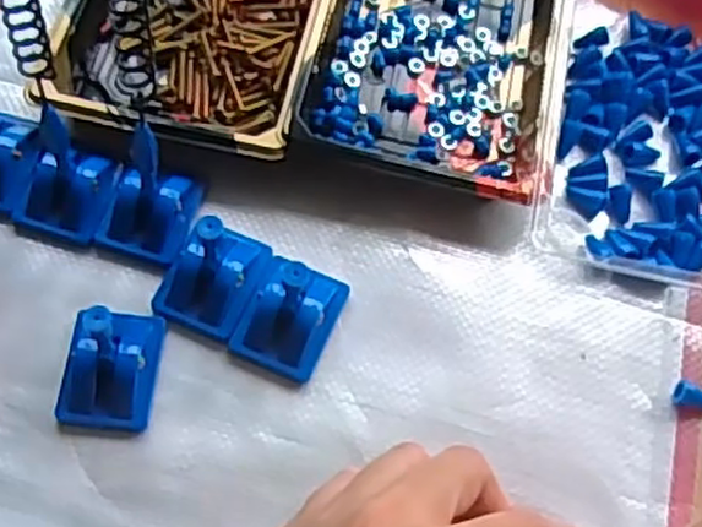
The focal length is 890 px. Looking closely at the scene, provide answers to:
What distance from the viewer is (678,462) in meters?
0.339

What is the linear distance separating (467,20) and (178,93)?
5.53 inches

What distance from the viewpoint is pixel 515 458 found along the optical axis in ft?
1.091

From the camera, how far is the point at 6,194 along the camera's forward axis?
357mm

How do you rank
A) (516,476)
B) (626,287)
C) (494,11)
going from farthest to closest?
(494,11)
(626,287)
(516,476)

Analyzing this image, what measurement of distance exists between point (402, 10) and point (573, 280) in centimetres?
15.2

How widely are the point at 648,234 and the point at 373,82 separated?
5.31 inches

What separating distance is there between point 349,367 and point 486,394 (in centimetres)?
5.3

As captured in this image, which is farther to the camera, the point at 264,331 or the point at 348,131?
the point at 348,131

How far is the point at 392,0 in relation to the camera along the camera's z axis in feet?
1.399

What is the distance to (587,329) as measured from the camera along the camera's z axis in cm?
36.0

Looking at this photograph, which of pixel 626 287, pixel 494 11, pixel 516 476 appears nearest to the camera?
pixel 516 476

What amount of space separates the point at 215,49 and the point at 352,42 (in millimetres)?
63

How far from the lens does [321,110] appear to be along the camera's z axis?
1.274 feet

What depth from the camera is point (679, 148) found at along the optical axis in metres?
0.399

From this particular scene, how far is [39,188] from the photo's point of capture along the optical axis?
1.162ft

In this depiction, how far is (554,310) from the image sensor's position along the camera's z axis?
14.26 inches

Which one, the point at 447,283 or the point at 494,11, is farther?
the point at 494,11

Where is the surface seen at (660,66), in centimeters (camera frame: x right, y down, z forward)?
(14.2, -9.0, 41.7)

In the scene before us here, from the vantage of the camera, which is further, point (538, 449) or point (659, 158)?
point (659, 158)

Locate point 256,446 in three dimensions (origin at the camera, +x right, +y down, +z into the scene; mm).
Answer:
(-35, 67, 327)

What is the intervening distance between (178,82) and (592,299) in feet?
0.656

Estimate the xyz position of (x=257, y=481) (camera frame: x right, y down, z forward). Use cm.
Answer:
(-3.4, 7.9, 32.2)
